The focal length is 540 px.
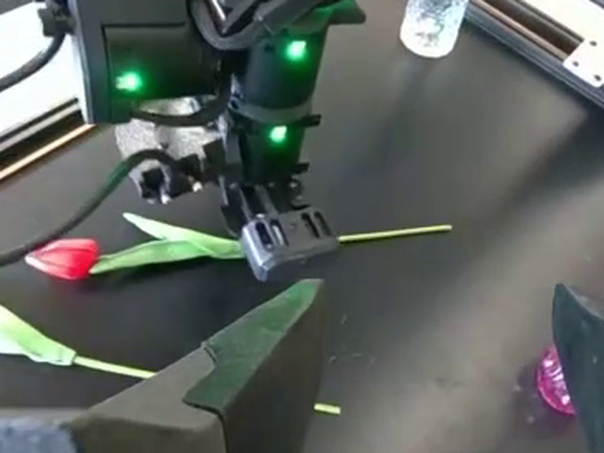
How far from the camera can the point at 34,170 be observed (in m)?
0.489

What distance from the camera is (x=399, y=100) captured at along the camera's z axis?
561mm

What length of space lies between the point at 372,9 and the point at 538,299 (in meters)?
0.400

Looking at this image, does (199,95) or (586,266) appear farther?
(586,266)

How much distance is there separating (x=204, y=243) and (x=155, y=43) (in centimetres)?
21.2

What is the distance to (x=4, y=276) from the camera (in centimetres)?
43.8

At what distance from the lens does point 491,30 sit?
626 millimetres

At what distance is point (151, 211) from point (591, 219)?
1.333 feet

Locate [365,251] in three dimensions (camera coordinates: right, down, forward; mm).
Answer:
(56, 21, 463)

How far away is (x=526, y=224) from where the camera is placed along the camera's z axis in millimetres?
485

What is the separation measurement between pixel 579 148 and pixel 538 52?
0.453 feet

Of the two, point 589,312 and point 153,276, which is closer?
point 589,312

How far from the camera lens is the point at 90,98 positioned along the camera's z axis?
10.59 inches

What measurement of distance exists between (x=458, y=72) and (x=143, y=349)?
431 mm

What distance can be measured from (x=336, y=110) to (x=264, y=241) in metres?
0.258

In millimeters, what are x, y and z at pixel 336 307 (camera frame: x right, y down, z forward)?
(28, 65, 434)

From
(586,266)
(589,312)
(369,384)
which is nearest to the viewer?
(589,312)

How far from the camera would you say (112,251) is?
1.485 ft

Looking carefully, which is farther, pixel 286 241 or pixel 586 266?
pixel 586 266

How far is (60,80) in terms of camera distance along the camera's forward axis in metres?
0.527

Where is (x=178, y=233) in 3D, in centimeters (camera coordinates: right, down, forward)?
(-9.6, 0.5, 45.6)

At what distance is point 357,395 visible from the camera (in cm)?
39.8

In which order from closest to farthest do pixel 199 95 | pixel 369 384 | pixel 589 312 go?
pixel 589 312
pixel 199 95
pixel 369 384
